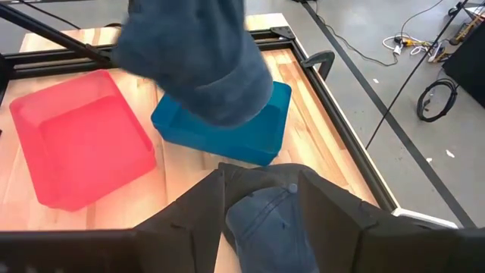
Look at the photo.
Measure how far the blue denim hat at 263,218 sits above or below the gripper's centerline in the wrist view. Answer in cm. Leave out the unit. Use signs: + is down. 17.7
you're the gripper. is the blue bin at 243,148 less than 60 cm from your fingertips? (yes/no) Yes
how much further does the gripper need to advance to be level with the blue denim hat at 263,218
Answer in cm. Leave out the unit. 19.6
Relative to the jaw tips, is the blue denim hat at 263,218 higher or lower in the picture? Lower
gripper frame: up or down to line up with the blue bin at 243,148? down
